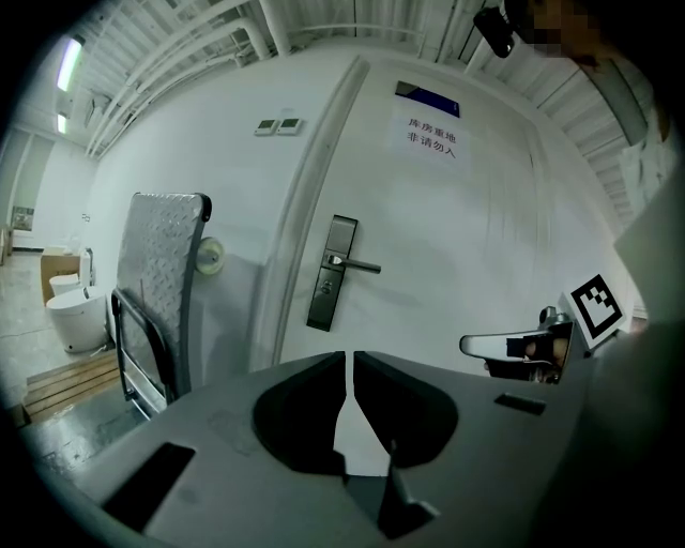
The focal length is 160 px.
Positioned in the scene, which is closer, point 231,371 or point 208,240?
point 208,240

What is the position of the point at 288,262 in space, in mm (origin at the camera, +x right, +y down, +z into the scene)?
(-168, -31, 467)

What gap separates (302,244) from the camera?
0.461m

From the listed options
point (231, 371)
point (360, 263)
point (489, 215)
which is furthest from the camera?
point (231, 371)

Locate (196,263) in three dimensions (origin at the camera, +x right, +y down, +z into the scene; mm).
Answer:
(-447, -28, 387)

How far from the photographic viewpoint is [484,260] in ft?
1.421

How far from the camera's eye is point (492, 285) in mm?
434

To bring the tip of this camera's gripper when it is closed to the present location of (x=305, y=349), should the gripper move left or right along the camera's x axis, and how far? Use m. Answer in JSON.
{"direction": "left", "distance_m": 0.127}

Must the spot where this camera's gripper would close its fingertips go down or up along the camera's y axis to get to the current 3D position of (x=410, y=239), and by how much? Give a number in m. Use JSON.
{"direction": "up", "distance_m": 0.151}

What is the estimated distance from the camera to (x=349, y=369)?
45.0cm

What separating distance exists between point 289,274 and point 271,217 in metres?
0.196

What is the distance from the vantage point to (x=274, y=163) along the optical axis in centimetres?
48.0

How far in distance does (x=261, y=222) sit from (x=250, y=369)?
0.517 m

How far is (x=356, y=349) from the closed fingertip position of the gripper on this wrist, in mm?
385

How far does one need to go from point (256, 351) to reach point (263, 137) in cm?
79.8

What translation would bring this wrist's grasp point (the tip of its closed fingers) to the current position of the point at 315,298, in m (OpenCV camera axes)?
(-0.091, 0.017, 0.337)

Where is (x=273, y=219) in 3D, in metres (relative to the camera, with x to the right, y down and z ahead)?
(-0.226, -0.170, 0.477)

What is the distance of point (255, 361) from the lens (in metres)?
0.476

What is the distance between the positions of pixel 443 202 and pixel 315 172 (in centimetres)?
41.1

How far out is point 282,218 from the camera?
465mm

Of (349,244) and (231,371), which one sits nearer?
(349,244)

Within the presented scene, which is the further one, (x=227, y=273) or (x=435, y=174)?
(x=227, y=273)

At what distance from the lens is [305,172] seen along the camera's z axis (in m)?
0.458

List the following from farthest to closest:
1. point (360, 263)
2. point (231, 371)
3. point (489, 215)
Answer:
1. point (231, 371)
2. point (489, 215)
3. point (360, 263)

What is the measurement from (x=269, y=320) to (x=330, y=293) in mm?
219

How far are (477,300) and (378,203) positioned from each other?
1.456ft

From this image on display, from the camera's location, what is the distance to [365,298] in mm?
449
